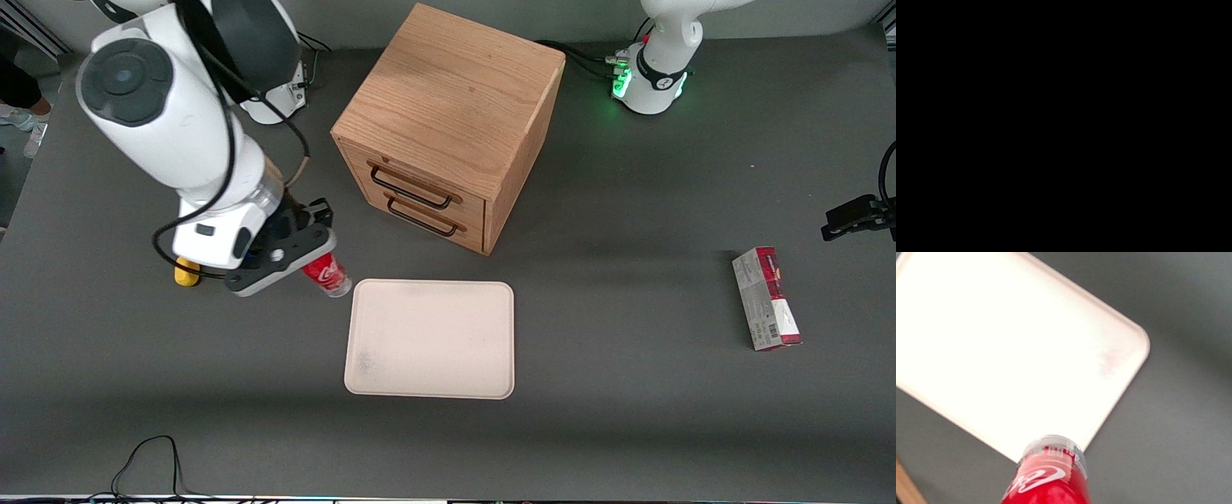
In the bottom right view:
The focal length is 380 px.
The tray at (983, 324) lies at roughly 23 inches from the camera.
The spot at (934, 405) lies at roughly 23 inches from the camera.
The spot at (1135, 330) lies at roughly 23 inches from the camera.
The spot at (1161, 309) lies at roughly 23 inches from the camera.
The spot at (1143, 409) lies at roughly 23 inches from the camera.
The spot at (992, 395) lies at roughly 23 inches from the camera.
